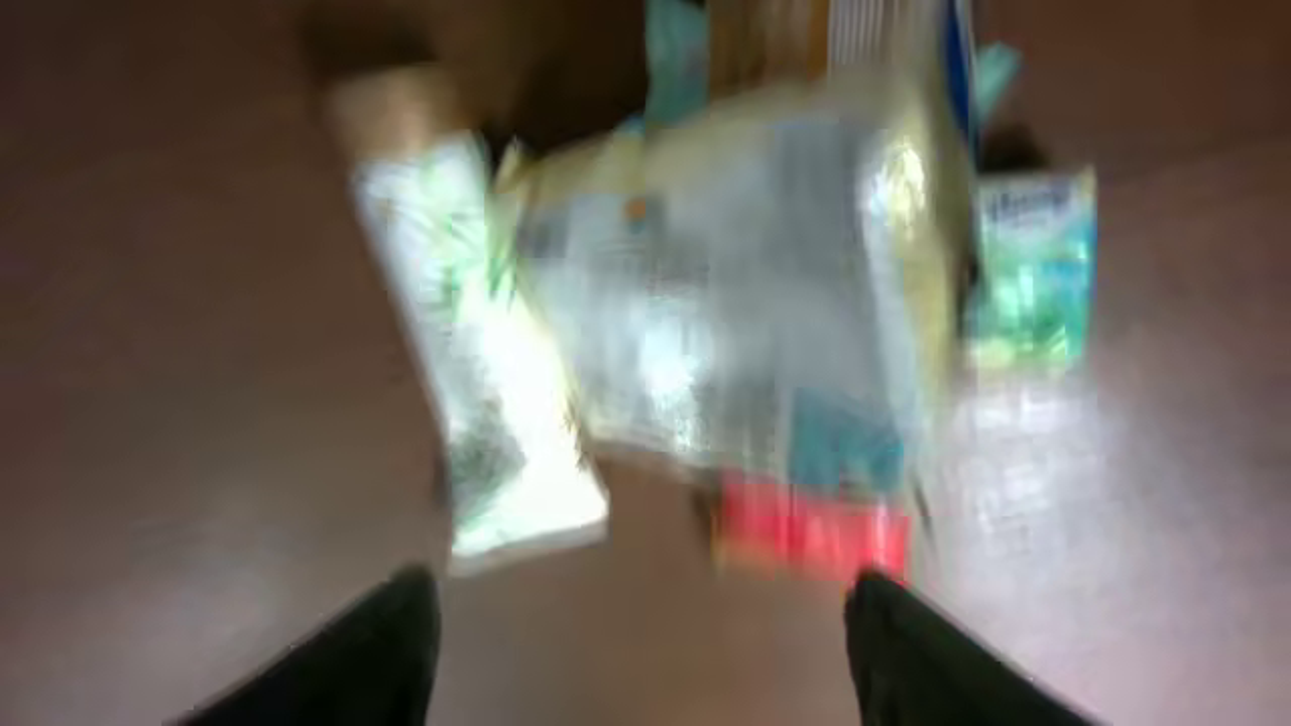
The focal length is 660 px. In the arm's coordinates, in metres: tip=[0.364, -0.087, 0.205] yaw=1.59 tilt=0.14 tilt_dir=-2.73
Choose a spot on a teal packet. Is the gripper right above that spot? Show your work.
Teal packet: at (1037, 210)
Spot straight below the gripper: (663, 344)
Error right in the picture ≈ 0.151 m
Error up in the picture ≈ 0.043 m
Picture right, in the arm's axes = (cos(yaw), sin(yaw)) = (cos(1.59), sin(1.59)) = (-0.019, 1.000)
Picture up, in the arm's axes = (-sin(yaw), cos(yaw)) = (-1.000, -0.019)
Move = error right · picture right + error up · picture up = 0.151 · (-0.019, 1.000) + 0.043 · (-1.000, -0.019) = (-0.046, 0.150) m
New position = tip + move = (0.364, -0.087) + (-0.046, 0.150) = (0.318, 0.063) m
Length of the move = √((-0.046)² + 0.150²) = 0.157 m
Lined up (within 0.02 m)? 0.157 ≥ 0.02, so no
